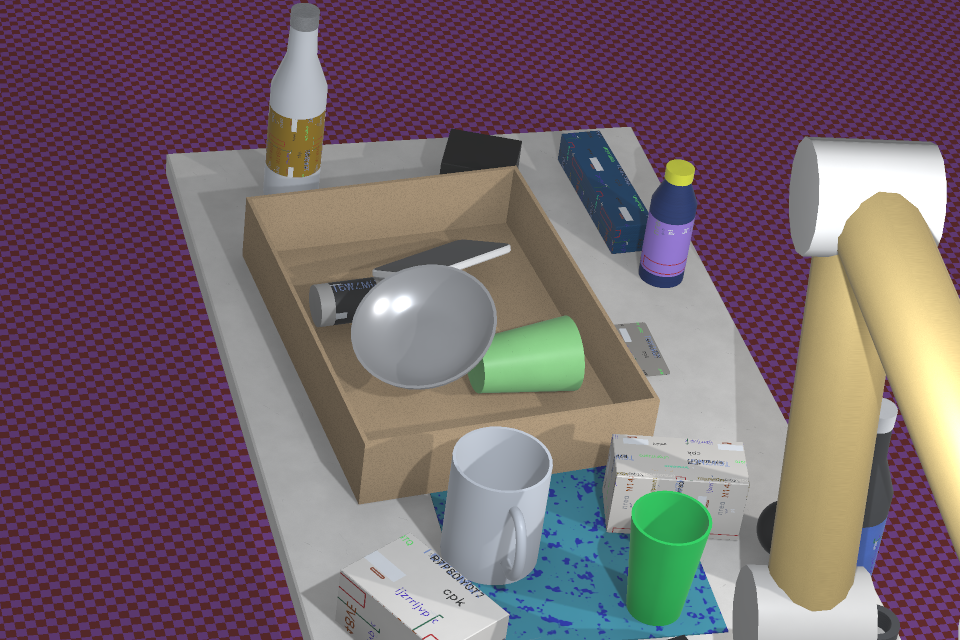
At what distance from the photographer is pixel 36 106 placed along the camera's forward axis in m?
4.13

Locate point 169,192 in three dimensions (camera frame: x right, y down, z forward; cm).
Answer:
(-45.3, -18.6, 399.0)

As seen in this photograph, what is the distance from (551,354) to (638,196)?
1.132 ft

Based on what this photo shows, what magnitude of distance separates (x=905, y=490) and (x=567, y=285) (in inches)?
38.88

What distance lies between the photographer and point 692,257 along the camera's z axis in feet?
9.70

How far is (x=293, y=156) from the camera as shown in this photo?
9.541 feet

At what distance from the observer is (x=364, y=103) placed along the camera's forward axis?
4.23 meters

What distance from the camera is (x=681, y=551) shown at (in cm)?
242.6

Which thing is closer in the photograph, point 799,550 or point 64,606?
point 799,550

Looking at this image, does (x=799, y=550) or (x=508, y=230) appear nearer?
(x=799, y=550)

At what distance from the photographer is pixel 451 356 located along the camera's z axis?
8.817 feet

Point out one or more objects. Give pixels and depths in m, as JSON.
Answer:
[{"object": "bottle", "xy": [297, 110], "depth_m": 2.872}, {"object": "bowl", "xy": [424, 326], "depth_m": 2.712}]

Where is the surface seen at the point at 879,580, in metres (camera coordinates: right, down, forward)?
(0.511, 0.333, 3.493)

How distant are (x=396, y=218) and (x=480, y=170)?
0.338 feet

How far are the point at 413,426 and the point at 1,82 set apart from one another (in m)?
1.70

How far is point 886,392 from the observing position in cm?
380.1

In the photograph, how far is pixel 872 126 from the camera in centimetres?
433.7

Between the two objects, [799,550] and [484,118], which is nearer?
[799,550]
